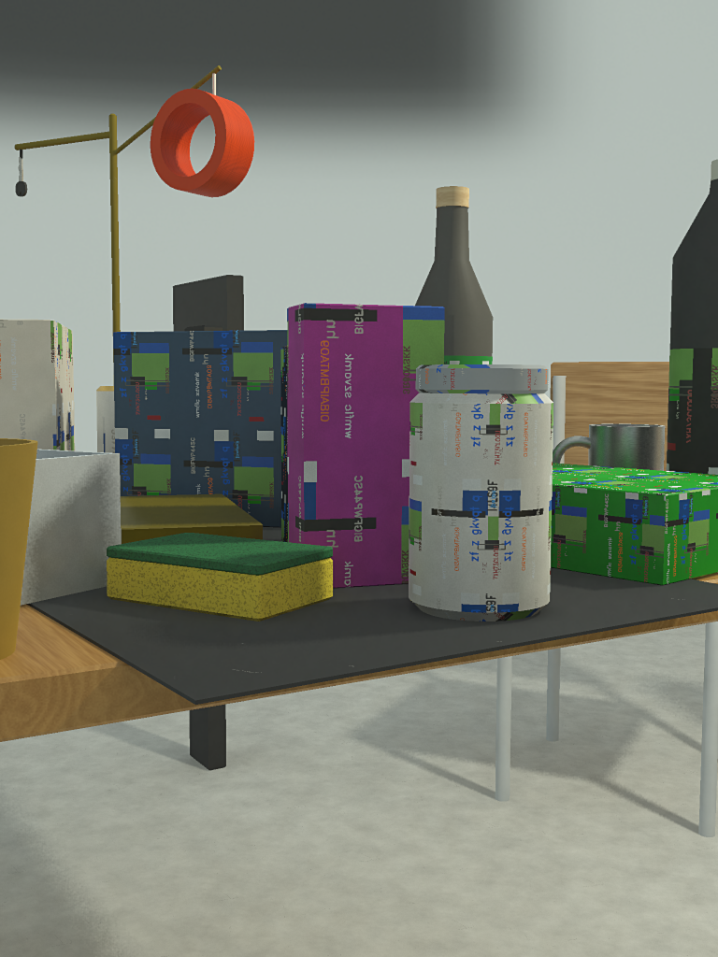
Prompt: The jar at (481,491) from the box at (355,431), distance, in cm? Number only.
Response: 12.0

Prompt: Distance of the sponge at (221,575) from camera < 41 centimetres? (yes/no)
Response: no

Prompt: how far is it the point at (445,738) to the sponge at (221,575)
Measure in cm. Number only.
Response: 193.9

Prompt: Estimate the camera's range to the point at (50,955). Measure in cm. Number only.
Response: 149.4

Prompt: Looking at this photo, what's the depth of the jar at (481,491), in cm? Number only.
Response: 54.5

Prompt: Seen from the camera, which is farther off, the box at (355,431) or the point at (404,681)?
Response: point at (404,681)

